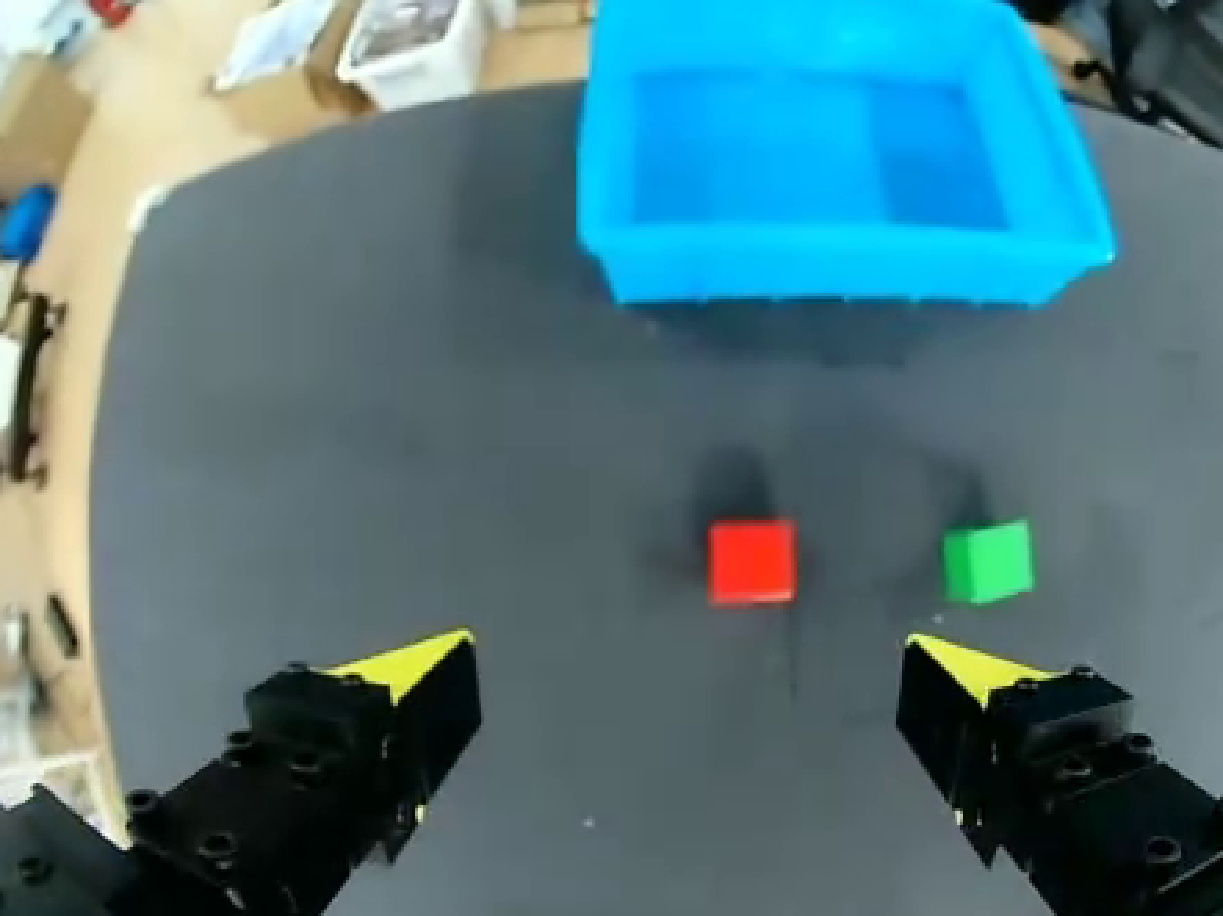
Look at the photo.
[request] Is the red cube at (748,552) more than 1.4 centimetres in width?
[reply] yes
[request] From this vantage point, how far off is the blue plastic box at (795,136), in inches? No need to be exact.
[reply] 11 inches
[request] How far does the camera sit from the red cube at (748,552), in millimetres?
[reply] 219 millimetres
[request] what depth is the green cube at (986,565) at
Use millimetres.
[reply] 216 millimetres
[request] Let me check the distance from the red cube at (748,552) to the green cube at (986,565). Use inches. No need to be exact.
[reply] 4 inches
